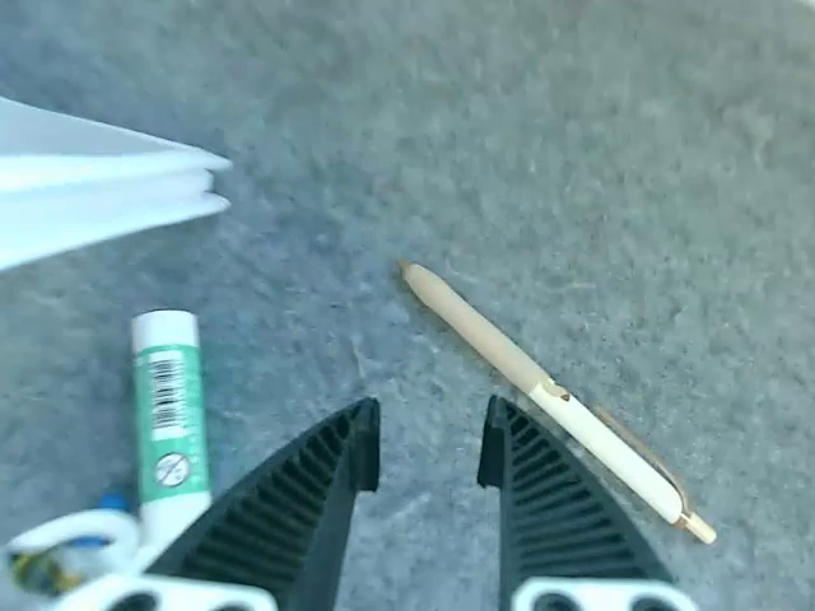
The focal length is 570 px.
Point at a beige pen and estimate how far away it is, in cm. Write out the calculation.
Position in the image: (534, 383)
Edge pixels: (406, 262), (715, 538)
Apparent size = √((715 − 406)² + (538 − 262)²) = 414 px
Real size ≈ 14.6 cm
Depth = focal length × real size ÷ apparent size = 570 × 14.6 ÷ 414 = 20.1 cm
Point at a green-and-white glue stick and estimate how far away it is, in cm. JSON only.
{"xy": [170, 427], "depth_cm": 17.9}
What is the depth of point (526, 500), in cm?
9.5
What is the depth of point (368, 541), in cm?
18.8
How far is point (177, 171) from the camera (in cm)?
20.0
